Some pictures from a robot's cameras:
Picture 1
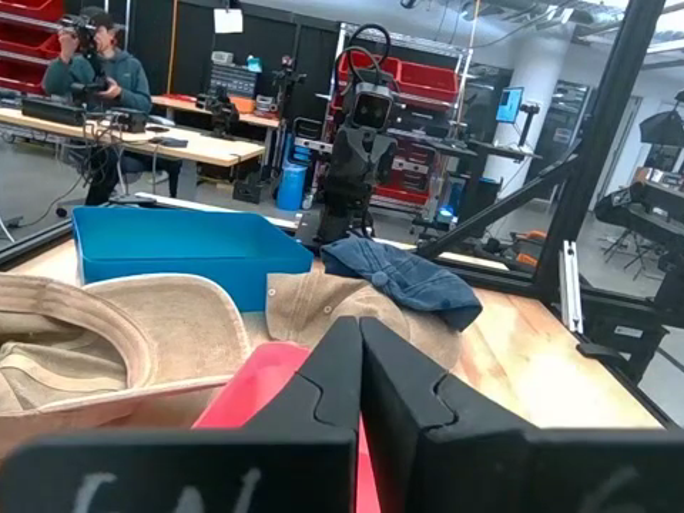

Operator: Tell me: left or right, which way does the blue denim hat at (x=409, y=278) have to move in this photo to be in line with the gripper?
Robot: left
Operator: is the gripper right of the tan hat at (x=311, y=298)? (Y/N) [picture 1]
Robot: Y
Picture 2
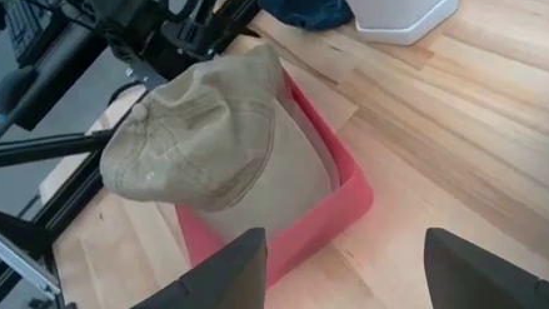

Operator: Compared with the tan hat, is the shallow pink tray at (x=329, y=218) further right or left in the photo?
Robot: right
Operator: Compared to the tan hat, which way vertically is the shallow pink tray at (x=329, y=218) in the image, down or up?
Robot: down
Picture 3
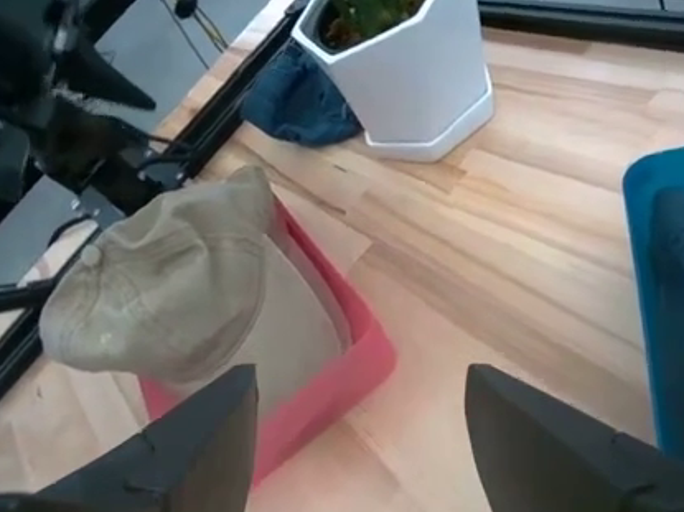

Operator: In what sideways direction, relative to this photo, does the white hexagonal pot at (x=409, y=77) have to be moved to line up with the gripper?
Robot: left
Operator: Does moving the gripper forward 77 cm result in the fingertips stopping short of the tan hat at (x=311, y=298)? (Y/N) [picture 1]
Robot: N
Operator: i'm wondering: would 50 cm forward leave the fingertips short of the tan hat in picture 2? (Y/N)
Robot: N
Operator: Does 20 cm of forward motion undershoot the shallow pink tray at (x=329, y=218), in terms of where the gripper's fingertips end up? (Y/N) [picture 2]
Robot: Y
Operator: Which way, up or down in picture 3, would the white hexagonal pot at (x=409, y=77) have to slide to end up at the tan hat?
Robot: down
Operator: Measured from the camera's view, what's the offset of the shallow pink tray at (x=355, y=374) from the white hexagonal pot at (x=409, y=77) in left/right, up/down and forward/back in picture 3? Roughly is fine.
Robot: 4 cm left, 22 cm down, 4 cm back
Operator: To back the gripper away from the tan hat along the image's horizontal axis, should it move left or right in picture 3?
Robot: right
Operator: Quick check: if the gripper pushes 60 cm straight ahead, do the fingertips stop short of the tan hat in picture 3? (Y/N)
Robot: N
